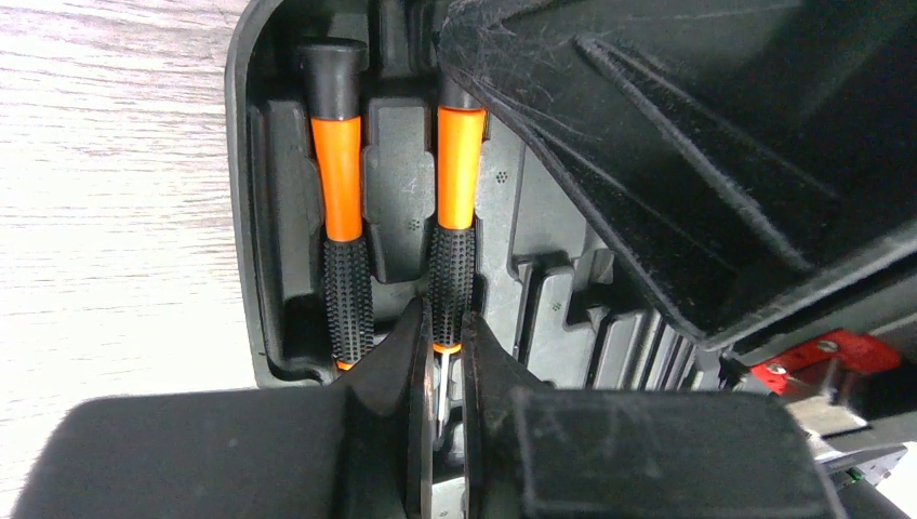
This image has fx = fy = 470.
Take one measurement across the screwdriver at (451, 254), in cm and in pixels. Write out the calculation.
Actual size ≈ 1.3 cm
Edges: (432, 254), (475, 256)
Size in pixels = √((475 − 432)² + (256 − 254)²) = 43 px
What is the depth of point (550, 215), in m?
0.14
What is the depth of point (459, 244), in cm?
12.9
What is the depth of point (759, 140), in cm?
6.5
